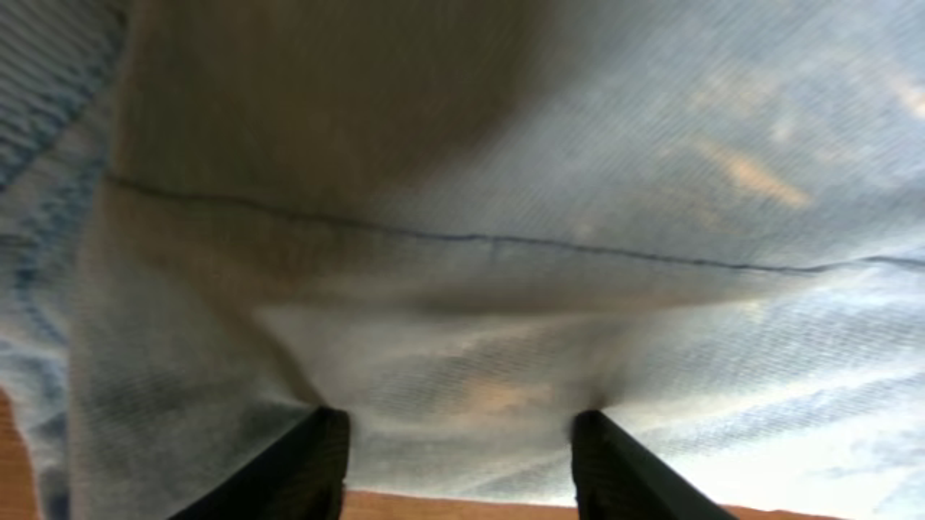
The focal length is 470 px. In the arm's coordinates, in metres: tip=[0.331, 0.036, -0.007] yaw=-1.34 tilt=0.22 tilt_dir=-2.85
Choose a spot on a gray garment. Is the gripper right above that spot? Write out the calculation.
Gray garment: at (480, 215)
Where the gripper would land: (460, 427)
Offset right in the picture ~ 0.003 m
Offset up in the picture ~ 0.051 m
Picture right, in the arm's axes = (cos(yaw), sin(yaw)) = (cos(-1.34), sin(-1.34)) = (0.229, -0.973)
Picture up, in the arm's axes = (-sin(yaw), cos(yaw)) = (0.973, 0.229)
Move = offset right * picture right + offset up * picture up = 0.003 * (0.229, -0.973) + 0.051 * (0.973, 0.229) = (0.050, 0.009) m
New position = tip + move = (0.331, 0.036) + (0.050, 0.009) = (0.381, 0.045) m
Distance to move = sqrt(0.050**2 + 0.009**2) = 0.051 m
Lined up (within 0.02 m)? 0.051 >= 0.02, so no
